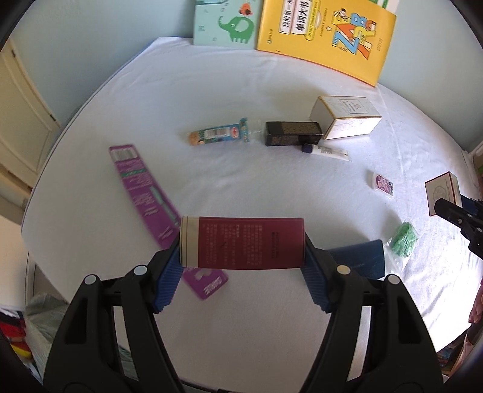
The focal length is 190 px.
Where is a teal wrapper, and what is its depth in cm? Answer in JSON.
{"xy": [220, 136], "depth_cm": 22.5}
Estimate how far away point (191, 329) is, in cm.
14.9
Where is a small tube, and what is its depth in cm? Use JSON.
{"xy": [328, 151], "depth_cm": 23.3}
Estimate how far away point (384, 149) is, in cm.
25.7
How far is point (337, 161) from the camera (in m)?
0.239
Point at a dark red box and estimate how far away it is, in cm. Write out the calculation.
Pixel: (241, 241)
Edges: (242, 217), (242, 270)
Apparent size = 270 − 217 = 53 px
Physical size ≈ 2.8 cm
Distance from the camera = focal length × physical size ÷ apparent size = 190 × 2.8 ÷ 53 = 10.0 cm
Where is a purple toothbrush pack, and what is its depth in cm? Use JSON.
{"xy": [141, 184], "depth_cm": 20.0}
